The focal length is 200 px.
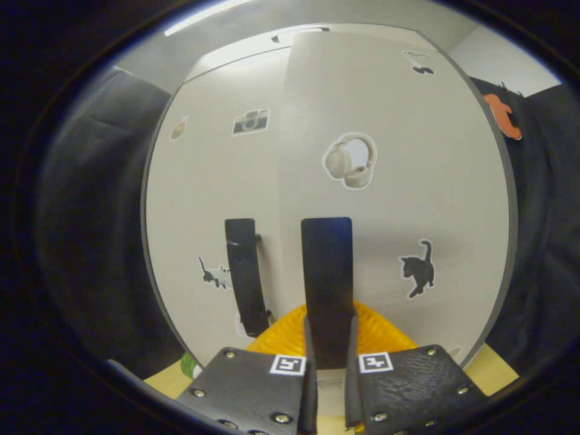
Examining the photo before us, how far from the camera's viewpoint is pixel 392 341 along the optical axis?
0.071m

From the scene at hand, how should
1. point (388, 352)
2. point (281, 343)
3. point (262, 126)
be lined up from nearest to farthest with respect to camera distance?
1. point (388, 352)
2. point (281, 343)
3. point (262, 126)

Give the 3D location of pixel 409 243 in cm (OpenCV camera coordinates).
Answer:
(11.3, 2.9, 15.7)

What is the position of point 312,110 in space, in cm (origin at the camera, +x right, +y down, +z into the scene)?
(1.8, -13.6, 18.5)

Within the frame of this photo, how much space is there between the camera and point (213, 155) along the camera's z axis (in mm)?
229

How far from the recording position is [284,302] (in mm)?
195

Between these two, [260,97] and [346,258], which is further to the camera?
[260,97]

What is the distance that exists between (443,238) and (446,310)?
100mm

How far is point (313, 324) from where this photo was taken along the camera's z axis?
0.114 metres

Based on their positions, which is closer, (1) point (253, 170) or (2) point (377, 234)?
(2) point (377, 234)

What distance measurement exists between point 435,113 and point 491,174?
10.3 centimetres

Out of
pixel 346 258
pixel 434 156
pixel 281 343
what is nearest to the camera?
pixel 281 343

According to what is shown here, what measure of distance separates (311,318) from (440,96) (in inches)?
11.74

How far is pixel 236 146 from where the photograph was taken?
0.219 meters

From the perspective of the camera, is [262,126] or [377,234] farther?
[262,126]

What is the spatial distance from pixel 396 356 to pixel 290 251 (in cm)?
14.9

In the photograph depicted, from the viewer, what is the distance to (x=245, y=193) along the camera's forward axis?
215 mm

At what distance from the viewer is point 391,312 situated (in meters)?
0.159

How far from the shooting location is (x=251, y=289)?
168mm

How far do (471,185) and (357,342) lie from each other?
7.86 inches

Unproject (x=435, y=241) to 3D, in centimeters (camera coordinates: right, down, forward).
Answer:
(14.0, 2.7, 14.8)

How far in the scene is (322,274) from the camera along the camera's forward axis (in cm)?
12.0

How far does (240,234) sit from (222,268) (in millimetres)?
83
